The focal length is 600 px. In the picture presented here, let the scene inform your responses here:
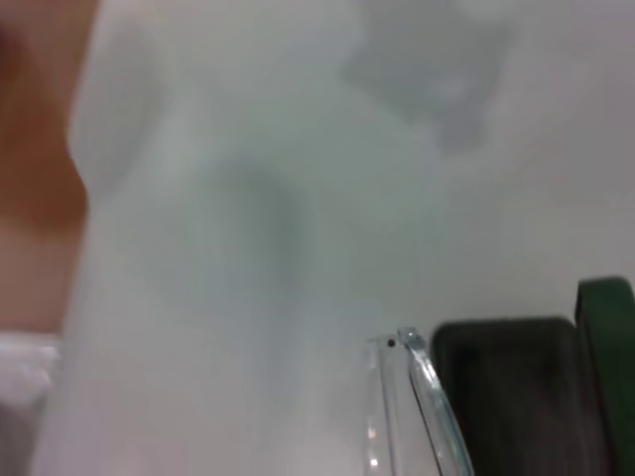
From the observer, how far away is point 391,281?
11.98 inches

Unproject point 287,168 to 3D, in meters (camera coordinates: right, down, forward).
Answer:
(-0.020, -0.039, 0.331)

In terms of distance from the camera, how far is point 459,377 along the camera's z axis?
278 millimetres

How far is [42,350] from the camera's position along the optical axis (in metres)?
0.297

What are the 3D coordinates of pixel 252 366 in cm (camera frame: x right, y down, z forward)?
(-3.5, 6.2, 29.1)

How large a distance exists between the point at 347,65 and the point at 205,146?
0.097 metres

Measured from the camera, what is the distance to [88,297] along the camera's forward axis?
0.307 m

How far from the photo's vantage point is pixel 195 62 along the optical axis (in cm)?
35.9

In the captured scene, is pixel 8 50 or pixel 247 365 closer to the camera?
pixel 247 365

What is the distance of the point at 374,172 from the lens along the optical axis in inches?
12.94

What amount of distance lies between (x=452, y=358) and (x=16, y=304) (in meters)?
0.218

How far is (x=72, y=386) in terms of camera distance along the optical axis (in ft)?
0.953

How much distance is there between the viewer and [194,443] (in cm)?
27.9

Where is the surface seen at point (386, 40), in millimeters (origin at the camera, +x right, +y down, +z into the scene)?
(37, -120, 364)

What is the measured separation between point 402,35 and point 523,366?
206 millimetres

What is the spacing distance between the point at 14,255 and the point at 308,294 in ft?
0.508

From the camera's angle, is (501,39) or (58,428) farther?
(501,39)

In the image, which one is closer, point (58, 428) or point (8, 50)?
point (58, 428)

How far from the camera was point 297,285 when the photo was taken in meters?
0.305

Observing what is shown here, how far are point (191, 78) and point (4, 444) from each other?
215 millimetres

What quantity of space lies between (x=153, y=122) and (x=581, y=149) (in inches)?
9.39
